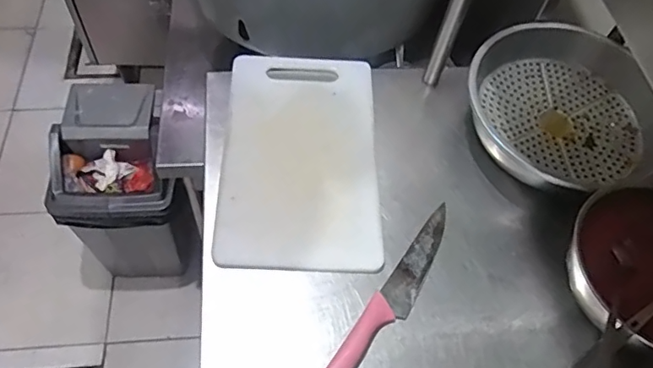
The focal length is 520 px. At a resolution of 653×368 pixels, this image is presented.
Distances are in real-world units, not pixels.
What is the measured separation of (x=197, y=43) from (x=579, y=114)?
75.0cm

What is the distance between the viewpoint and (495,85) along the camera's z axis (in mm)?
716

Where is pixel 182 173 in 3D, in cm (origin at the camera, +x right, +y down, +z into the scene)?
(-26.8, -1.9, 95.9)

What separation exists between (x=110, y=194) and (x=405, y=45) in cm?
66.8

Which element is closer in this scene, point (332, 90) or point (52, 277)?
point (332, 90)

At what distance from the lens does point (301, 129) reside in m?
0.68

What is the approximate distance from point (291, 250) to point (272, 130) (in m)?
0.17

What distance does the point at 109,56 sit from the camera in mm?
1685

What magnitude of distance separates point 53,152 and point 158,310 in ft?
1.77

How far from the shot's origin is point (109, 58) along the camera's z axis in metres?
1.69

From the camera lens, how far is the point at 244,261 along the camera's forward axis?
58.8 centimetres

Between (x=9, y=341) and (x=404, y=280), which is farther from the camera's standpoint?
(x=9, y=341)

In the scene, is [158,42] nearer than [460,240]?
No

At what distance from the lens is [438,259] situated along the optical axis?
616mm

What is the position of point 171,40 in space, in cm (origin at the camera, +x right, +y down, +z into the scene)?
(-33.9, -31.3, 112.6)

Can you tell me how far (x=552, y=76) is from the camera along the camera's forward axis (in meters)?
0.74

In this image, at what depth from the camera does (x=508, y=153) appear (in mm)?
681

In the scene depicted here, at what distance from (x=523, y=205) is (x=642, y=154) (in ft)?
0.53

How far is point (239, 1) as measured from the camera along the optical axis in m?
1.03

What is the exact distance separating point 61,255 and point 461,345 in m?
1.15

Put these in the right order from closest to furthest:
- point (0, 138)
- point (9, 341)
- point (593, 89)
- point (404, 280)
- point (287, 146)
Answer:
point (404, 280), point (287, 146), point (593, 89), point (9, 341), point (0, 138)

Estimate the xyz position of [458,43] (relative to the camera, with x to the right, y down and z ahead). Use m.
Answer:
(0.173, -0.185, 0.693)

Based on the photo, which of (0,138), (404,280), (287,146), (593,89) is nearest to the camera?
(404,280)
